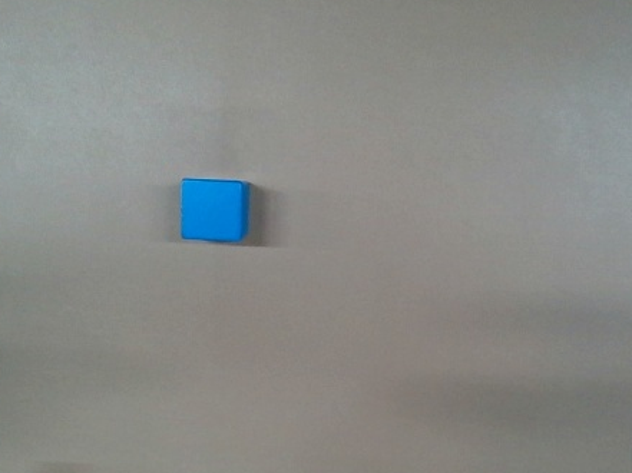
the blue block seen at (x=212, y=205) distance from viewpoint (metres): 0.44
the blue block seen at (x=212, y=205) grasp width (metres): 0.05
